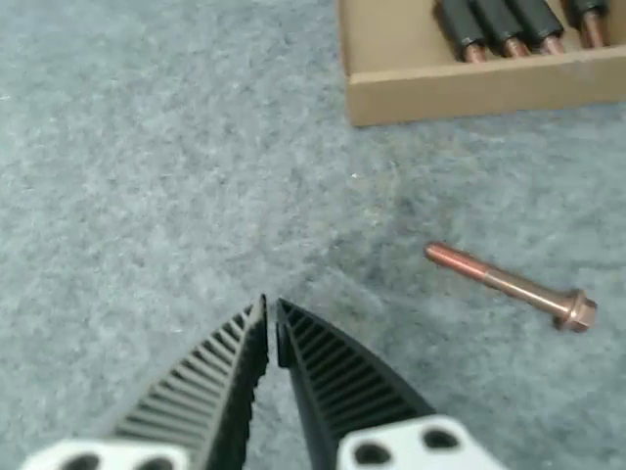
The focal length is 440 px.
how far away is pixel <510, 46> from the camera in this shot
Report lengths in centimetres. about 23.5 centimetres
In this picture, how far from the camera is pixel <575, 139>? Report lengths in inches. about 8.9 inches
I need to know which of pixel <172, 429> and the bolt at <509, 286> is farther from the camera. the bolt at <509, 286>
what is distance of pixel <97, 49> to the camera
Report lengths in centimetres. about 28.0 centimetres
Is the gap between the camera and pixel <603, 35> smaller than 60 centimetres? yes
